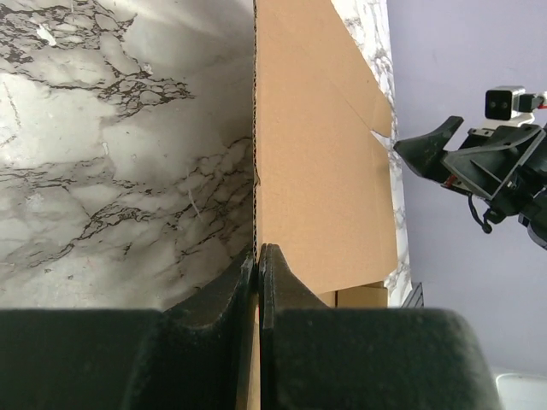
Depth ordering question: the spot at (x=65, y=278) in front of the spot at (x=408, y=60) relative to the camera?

Yes.

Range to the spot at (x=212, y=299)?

84 mm.

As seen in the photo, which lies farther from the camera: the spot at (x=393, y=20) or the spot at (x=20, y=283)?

The spot at (x=393, y=20).

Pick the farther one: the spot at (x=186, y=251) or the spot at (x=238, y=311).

The spot at (x=186, y=251).

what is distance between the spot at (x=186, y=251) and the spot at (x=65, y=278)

75 mm.

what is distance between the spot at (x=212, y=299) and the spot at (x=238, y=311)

8 mm.

